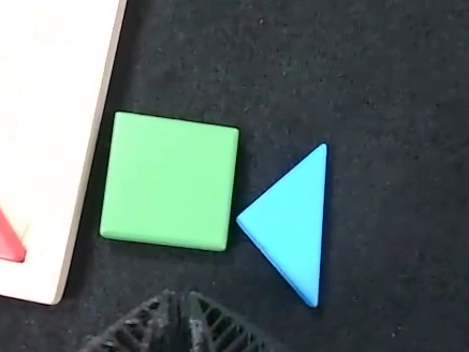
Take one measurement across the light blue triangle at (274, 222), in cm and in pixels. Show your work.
Actual size ≈ 2.6 cm
Endpoints: (236, 220), (322, 225)
Size in the image = √((322 − 236)² + (225 − 220)²) = 86 px
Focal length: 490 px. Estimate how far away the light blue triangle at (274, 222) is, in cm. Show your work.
Depth = focal length × actual size ÷ size in the image = 490 × 2.6 ÷ 86 = 14.8 cm
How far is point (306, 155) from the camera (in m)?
0.155
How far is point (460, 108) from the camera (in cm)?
15.9
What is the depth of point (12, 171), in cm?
14.6
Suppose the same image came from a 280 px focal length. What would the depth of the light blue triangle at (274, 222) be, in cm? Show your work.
Depth = focal length × actual size ÷ size in the image = 280 × 2.6 ÷ 86 = 8.5 cm
